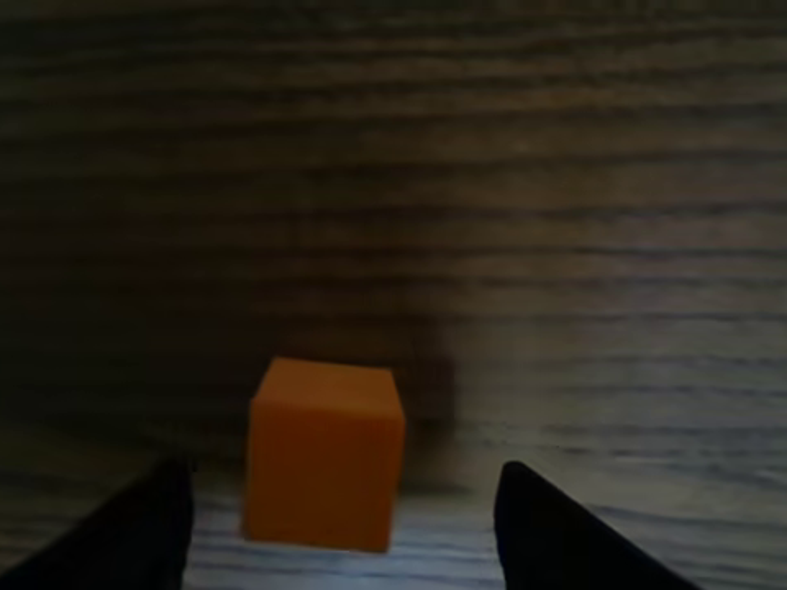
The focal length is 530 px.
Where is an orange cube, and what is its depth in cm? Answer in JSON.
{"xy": [325, 444], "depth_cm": 8.8}
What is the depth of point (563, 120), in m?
0.107
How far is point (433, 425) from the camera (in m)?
0.116
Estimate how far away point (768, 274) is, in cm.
11.2
